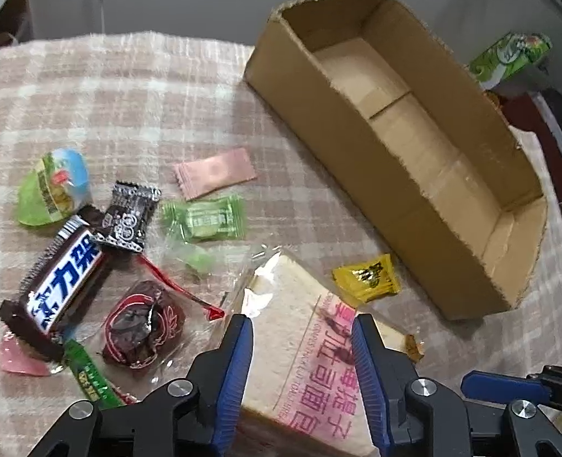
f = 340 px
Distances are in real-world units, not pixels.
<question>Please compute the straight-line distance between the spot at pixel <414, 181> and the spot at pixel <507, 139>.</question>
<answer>The spot at pixel <414, 181> and the spot at pixel <507, 139> are 181 millimeters apart.</answer>
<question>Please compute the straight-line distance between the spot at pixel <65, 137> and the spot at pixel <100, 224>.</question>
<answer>The spot at pixel <65, 137> and the spot at pixel <100, 224> are 69 millimeters apart.</answer>
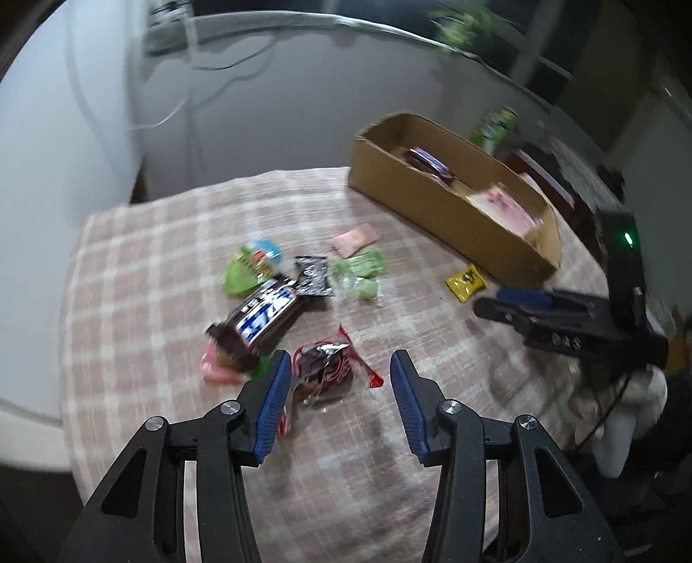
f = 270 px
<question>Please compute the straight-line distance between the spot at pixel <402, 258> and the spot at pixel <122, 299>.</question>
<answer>The spot at pixel <402, 258> and the spot at pixel <122, 299> are 258 millimeters apart.</answer>
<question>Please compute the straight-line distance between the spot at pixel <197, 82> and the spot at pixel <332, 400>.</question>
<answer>The spot at pixel <197, 82> and the spot at pixel <332, 400> are 656 millimeters apart.</answer>
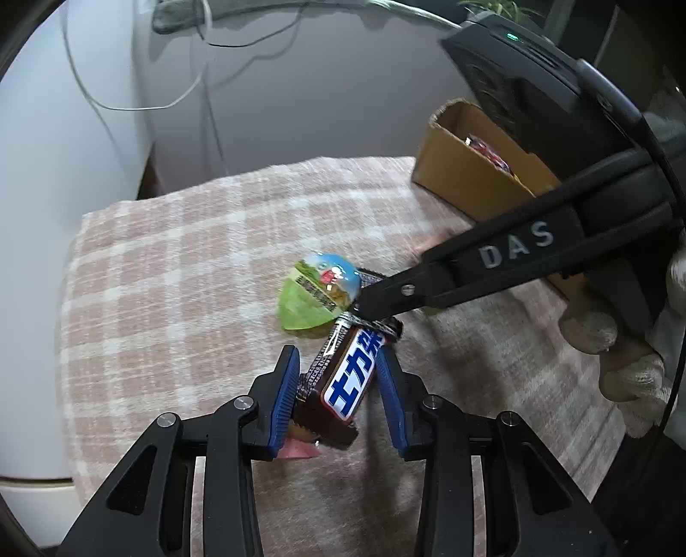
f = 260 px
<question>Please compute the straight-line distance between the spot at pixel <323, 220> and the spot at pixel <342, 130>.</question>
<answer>The spot at pixel <323, 220> and the spot at pixel <342, 130> are 550 millimeters apart.</answer>
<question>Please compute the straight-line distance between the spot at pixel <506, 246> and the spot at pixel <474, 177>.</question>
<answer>The spot at pixel <506, 246> and the spot at pixel <474, 177> are 167 millimeters apart.</answer>
